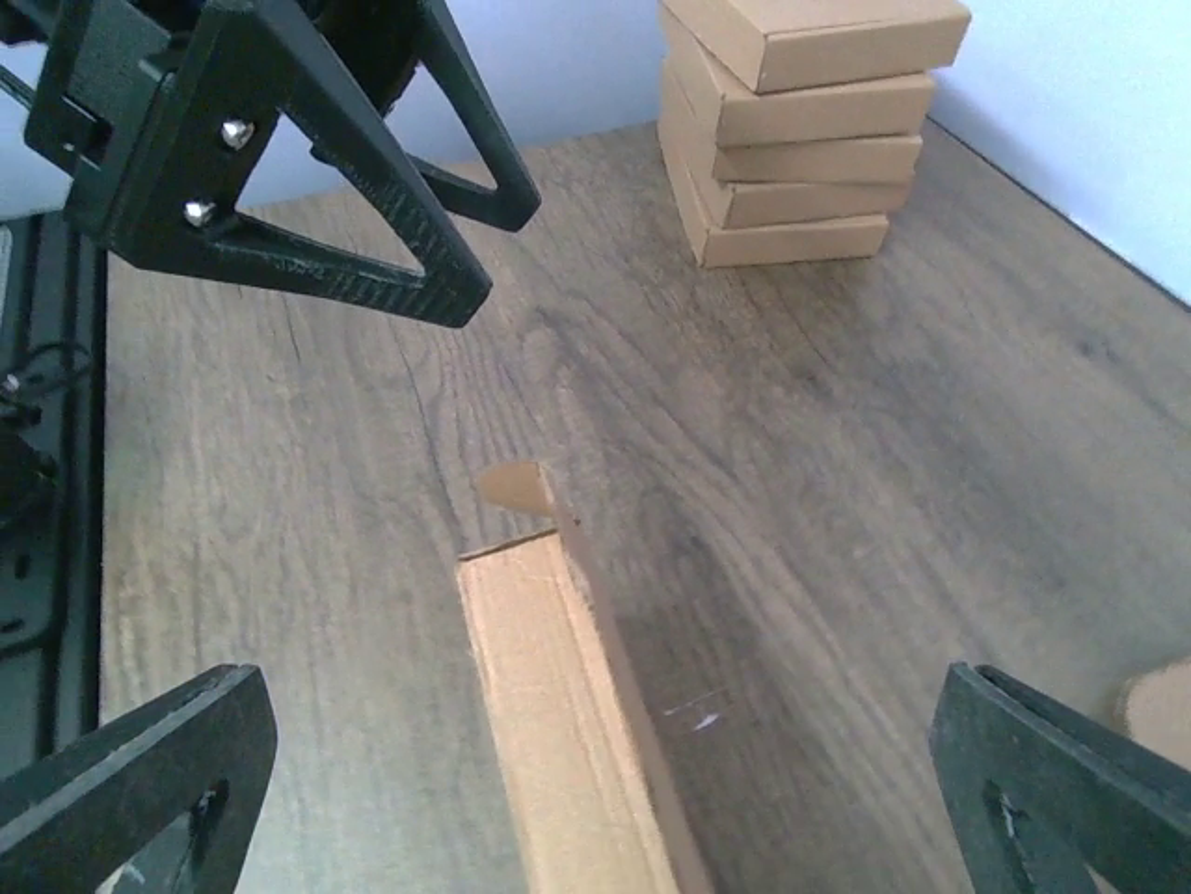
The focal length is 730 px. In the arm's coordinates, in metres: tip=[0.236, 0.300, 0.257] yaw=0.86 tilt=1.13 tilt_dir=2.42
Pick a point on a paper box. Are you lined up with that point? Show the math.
Paper box: pixel (592, 799)
Going straight down, the gripper lands: below the picture
Error right in the picture ≈ 0.000 m
Error up in the picture ≈ 0.026 m
Picture right, in the arm's axes = (cos(yaw), sin(yaw)) = (cos(0.86), sin(0.86)) = (0.652, 0.758)
Picture up, in the arm's axes = (-sin(yaw), cos(yaw)) = (-0.758, 0.652)
Move = error right × picture right + error up × picture up = 0.000 × (0.652, 0.758) + 0.026 × (-0.758, 0.652) = (-0.020, 0.017) m
New position = tip + move = (0.236, 0.300) + (-0.020, 0.017) = (0.216, 0.317) m
Length of the move = √((-0.020)² + 0.017²) = 0.026 m
Lined up (within 0.02 m)? 0.026 ≥ 0.02, so no
